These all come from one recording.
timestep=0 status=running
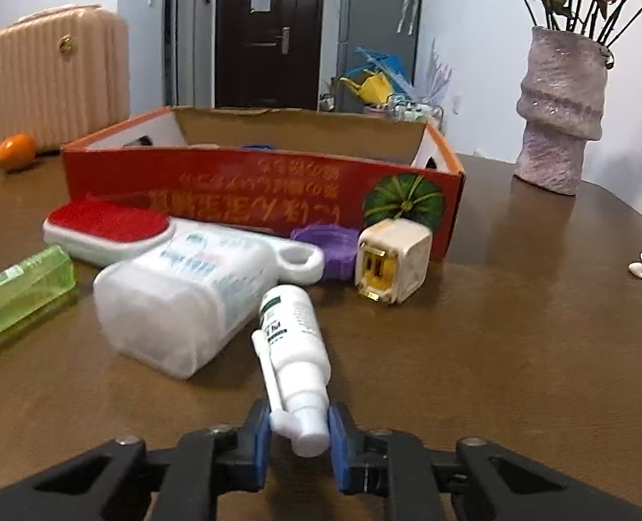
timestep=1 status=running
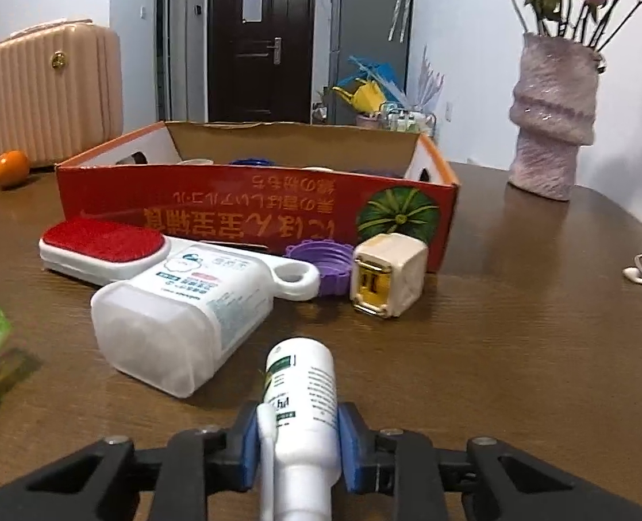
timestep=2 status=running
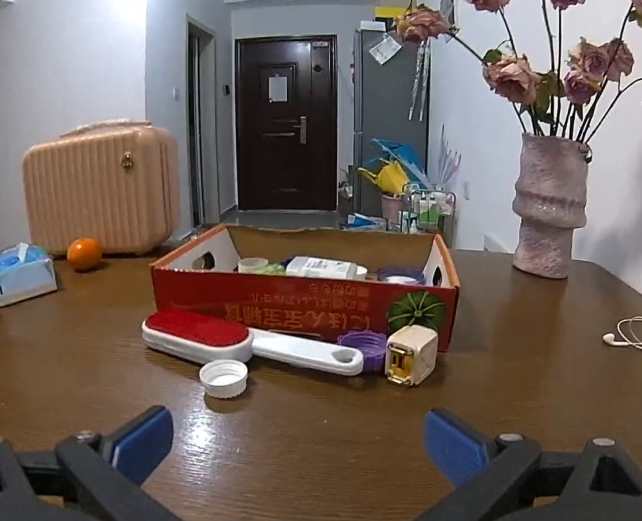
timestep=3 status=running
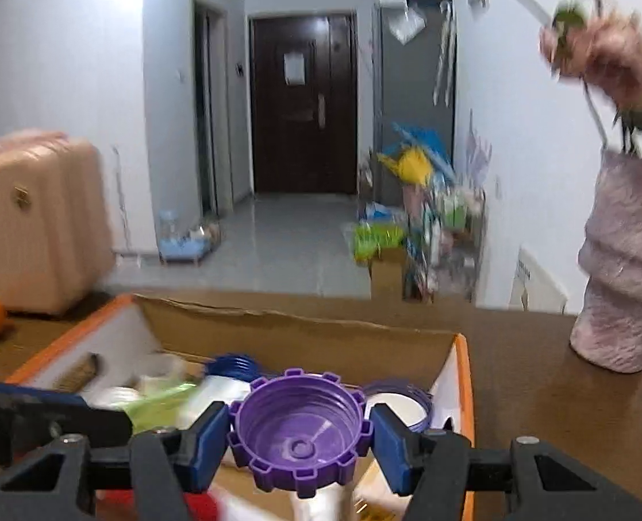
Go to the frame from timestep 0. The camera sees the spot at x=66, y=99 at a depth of 21 inches.
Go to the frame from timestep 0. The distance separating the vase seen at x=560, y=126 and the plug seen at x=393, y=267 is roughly 17 inches.
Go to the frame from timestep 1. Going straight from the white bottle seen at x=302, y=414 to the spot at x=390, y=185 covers 8 inches.
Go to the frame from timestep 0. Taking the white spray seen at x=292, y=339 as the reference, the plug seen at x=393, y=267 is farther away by 3 inches.
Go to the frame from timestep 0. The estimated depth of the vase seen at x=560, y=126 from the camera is 20 inches.
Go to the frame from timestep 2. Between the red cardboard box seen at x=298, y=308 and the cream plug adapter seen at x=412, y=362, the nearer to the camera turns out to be the cream plug adapter.
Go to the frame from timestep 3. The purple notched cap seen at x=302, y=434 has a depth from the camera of 6 inches.
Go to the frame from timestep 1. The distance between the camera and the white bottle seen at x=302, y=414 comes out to 5 inches.
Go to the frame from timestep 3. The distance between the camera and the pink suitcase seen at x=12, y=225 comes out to 18 inches.
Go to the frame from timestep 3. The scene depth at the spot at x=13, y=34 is 93 inches.
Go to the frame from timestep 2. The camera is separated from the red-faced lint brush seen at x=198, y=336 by 15 inches.
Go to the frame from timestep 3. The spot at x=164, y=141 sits 113 inches from the camera.
